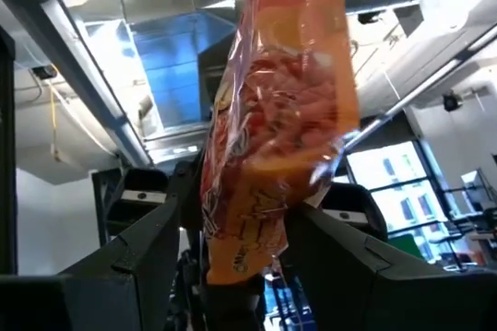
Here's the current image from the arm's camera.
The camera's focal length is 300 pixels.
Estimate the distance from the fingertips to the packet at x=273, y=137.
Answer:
The gap is 3.4 centimetres.
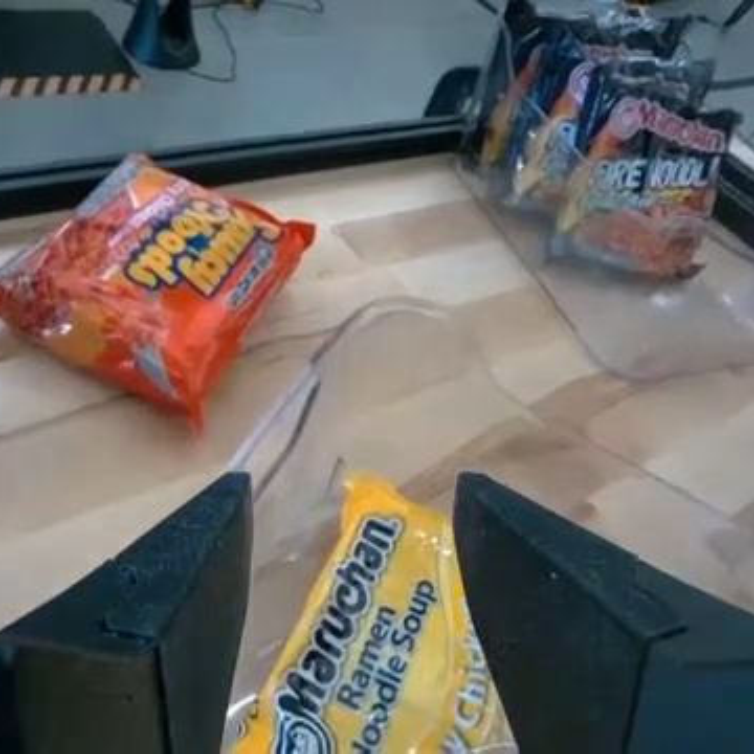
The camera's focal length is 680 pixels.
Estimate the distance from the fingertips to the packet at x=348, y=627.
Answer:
The gap is 13.9 centimetres.
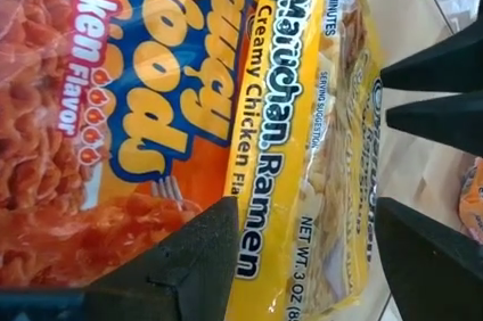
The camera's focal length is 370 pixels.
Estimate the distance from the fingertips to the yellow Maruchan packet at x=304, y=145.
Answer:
The gap is 2.1 centimetres.
